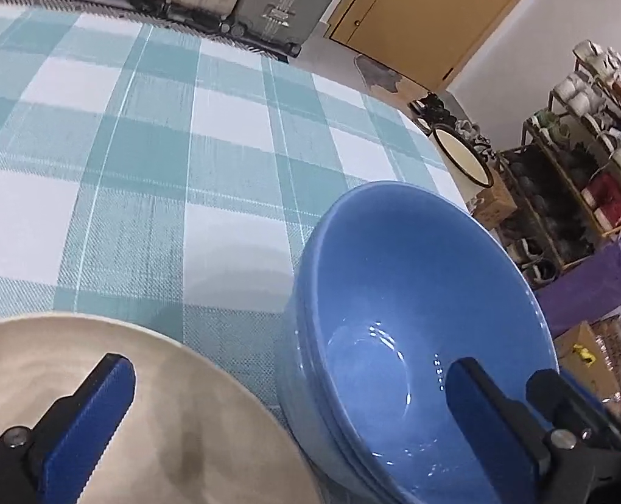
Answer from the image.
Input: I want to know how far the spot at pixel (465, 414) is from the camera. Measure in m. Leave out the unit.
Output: 0.109
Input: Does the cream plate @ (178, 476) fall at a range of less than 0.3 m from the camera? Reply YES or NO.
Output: YES
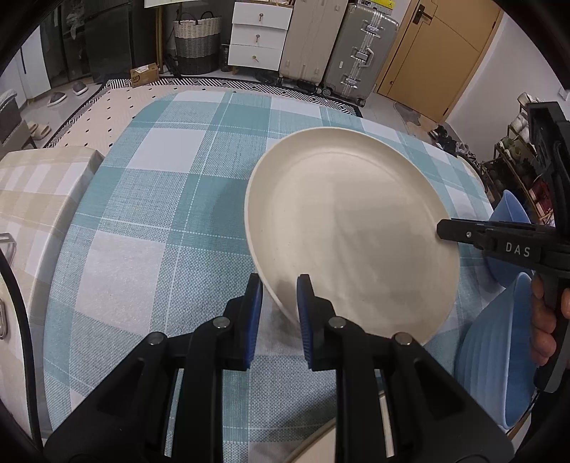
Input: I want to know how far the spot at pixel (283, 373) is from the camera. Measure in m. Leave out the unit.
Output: 0.147
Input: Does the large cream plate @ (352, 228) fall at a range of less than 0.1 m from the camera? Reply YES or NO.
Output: NO
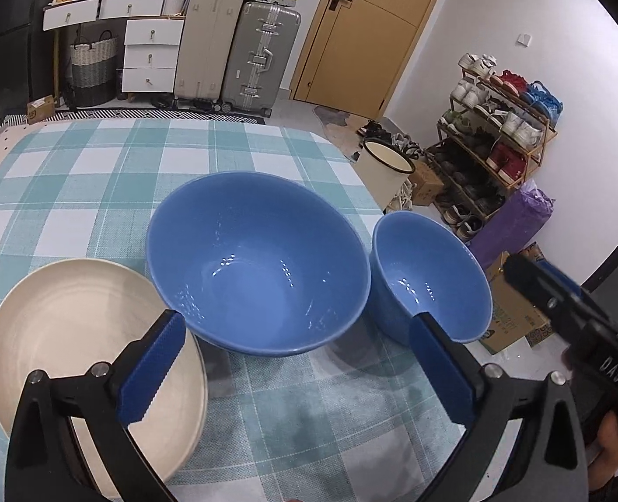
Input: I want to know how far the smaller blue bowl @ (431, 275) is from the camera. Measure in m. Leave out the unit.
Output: 0.384
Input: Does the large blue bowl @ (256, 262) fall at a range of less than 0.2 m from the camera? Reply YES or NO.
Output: NO
